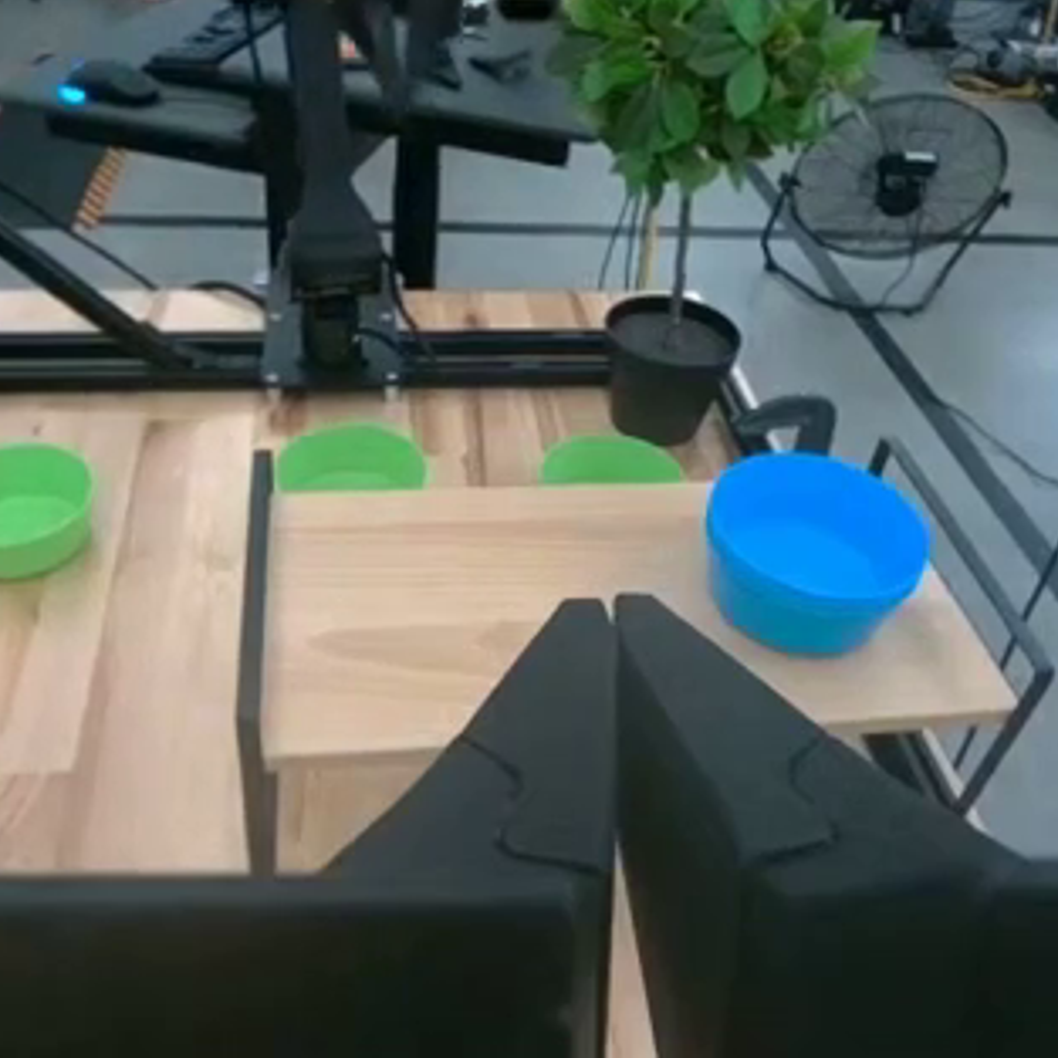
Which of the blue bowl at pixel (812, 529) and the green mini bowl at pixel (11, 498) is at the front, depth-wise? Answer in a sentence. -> Between the blue bowl at pixel (812, 529) and the green mini bowl at pixel (11, 498), the one that comes first in depth is the blue bowl.
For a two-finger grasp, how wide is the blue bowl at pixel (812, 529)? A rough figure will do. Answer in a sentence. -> The real-world width of the blue bowl at pixel (812, 529) is close to 11 centimetres.
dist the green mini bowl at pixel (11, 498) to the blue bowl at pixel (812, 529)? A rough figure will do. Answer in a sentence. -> The real-world distance between the green mini bowl at pixel (11, 498) and the blue bowl at pixel (812, 529) is approximately 59 centimetres.
